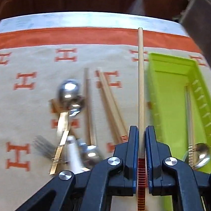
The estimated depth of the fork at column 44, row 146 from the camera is 0.232 m.
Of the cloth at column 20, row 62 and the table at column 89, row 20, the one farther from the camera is the table.
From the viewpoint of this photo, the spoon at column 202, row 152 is 0.220 m away.
